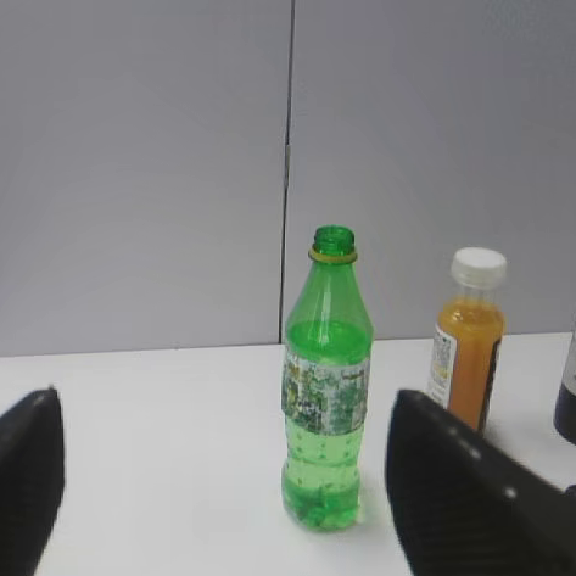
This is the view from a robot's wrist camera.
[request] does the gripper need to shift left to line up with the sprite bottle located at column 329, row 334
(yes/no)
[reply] No.
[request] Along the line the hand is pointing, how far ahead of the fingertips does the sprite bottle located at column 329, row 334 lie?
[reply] Around 25.0 centimeters.
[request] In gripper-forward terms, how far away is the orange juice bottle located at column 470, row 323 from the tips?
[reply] Around 32.6 centimeters.
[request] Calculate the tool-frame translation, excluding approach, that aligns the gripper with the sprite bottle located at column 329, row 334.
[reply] Right: 7.2 centimeters, then down: 9.9 centimeters.
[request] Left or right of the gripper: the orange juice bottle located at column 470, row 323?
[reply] Right.
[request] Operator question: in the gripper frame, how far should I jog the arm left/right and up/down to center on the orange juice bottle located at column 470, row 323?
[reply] Right: 19.7 centimeters, then down: 12.6 centimeters.
